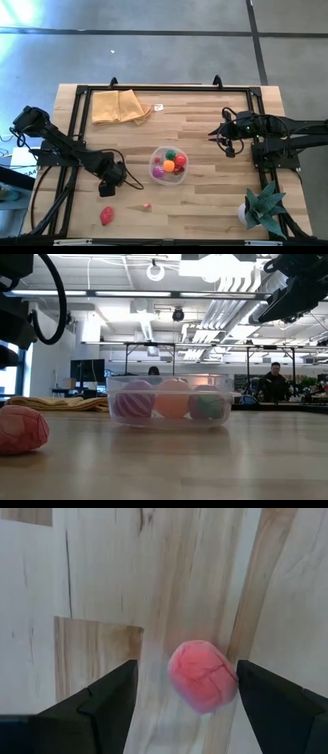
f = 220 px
Operator: How far does the pink crinkled ball at (202, 676) lie from the point of view of this shot? Reply in plain English.
Robot: Looks like 9.4 cm.
Operator: Point (67, 619) — depth? Reply in plain English.
Robot: Approximately 10.8 cm.
Operator: am i right that point (101, 734) is further from camera than point (84, 628)
Answer yes or no.
Robot: no
Operator: From the camera's point of view, is point (114, 701) or point (143, 548) farther away? Reply in plain English.
Robot: point (143, 548)
